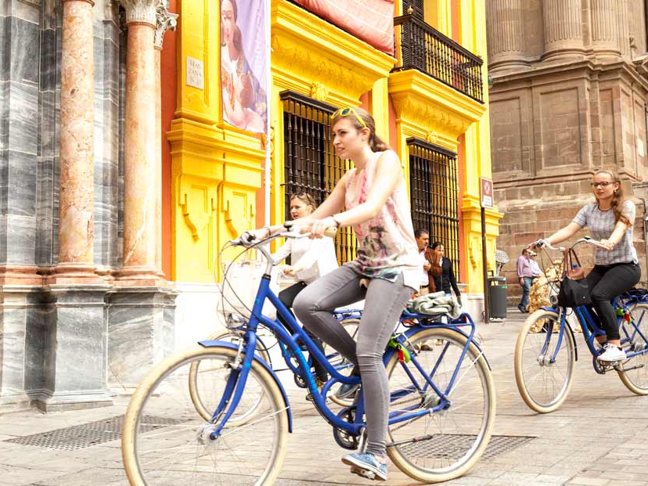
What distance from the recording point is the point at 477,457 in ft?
14.0

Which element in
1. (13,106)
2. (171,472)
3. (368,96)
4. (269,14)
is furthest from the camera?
(368,96)

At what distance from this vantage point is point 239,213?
10164 millimetres

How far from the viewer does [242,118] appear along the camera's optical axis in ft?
30.9

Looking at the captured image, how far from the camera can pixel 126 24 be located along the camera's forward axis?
8.19m

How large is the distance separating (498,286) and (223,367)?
14.8 metres

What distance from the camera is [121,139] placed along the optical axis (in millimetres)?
8171

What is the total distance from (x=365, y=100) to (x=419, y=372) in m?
10.5

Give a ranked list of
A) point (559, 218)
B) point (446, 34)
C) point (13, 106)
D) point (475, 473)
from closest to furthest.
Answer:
1. point (475, 473)
2. point (13, 106)
3. point (446, 34)
4. point (559, 218)

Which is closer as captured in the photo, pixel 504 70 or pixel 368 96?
pixel 368 96

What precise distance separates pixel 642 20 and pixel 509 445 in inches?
1288

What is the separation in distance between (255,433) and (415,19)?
41.8 feet

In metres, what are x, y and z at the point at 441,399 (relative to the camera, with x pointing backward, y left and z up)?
(-4.17, -0.59, -0.80)

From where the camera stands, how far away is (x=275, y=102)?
37.8 ft

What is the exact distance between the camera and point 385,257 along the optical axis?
3.89 meters

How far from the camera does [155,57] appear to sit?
841 cm

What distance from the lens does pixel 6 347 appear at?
6857 millimetres

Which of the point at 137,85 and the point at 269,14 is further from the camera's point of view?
the point at 269,14

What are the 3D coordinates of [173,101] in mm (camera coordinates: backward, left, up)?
(-9374, 1734, 1631)

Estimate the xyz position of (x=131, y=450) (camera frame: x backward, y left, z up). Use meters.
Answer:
(-3.14, 0.75, -0.80)

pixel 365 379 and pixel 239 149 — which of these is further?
pixel 239 149

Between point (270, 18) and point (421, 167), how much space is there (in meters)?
6.15

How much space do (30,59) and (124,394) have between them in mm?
3188
